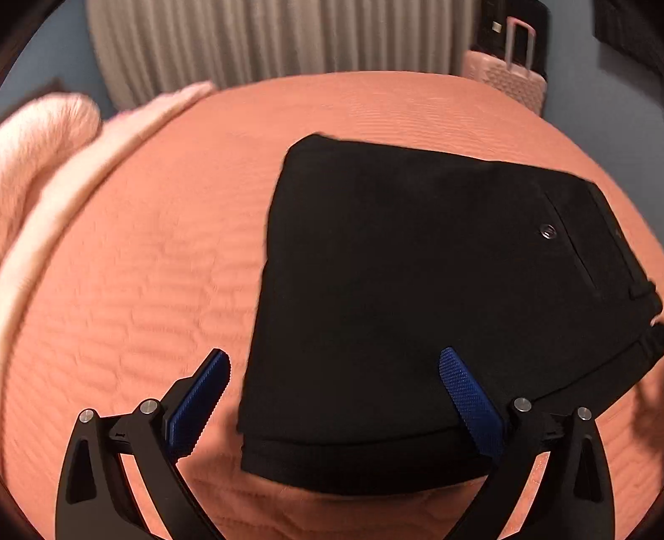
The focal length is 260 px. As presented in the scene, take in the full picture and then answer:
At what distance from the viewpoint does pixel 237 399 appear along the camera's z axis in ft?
0.369

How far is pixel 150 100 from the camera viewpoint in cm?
103.6

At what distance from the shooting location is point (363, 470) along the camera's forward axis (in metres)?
0.080

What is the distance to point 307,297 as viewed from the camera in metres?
0.135

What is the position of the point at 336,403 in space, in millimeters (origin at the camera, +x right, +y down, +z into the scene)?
(2, 55, 98)

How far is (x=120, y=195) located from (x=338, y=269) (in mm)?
362

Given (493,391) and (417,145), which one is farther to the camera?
(417,145)

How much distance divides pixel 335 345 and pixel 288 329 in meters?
0.025

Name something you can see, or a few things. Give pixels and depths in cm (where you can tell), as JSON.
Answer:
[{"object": "bed", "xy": [144, 269], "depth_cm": 17.5}, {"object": "pale blanket", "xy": [35, 148]}, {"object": "pants", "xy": [417, 299], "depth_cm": 13.1}]

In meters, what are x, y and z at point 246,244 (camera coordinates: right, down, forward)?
(-0.062, -0.019, 0.182)

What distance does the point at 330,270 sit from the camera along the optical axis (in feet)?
0.479

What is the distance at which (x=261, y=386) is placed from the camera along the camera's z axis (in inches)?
4.19

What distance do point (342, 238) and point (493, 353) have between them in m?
0.110

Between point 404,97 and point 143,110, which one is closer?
point 404,97

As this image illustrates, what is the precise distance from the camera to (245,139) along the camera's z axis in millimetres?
323

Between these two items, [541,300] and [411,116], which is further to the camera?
[411,116]

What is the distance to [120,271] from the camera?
177mm

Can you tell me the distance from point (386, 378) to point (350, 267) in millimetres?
66
